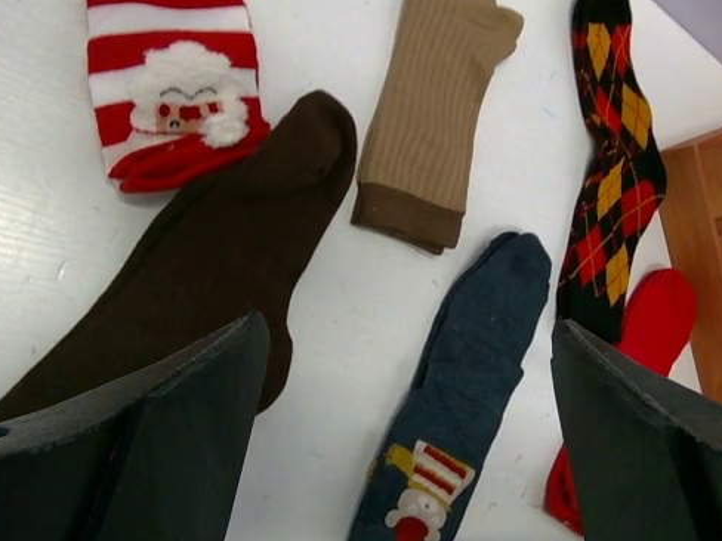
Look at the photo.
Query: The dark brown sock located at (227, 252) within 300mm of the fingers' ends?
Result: yes
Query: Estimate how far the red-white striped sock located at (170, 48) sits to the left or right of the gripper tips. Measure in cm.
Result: left: 12.1cm
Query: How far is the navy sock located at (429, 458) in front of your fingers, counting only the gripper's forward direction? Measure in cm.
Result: ~5.6cm
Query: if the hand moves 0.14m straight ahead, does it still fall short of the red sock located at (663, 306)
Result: yes
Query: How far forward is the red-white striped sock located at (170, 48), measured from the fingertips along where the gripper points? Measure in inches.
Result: ~6.8in
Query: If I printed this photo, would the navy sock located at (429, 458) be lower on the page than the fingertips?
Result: yes
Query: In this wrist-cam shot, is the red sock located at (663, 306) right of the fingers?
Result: yes
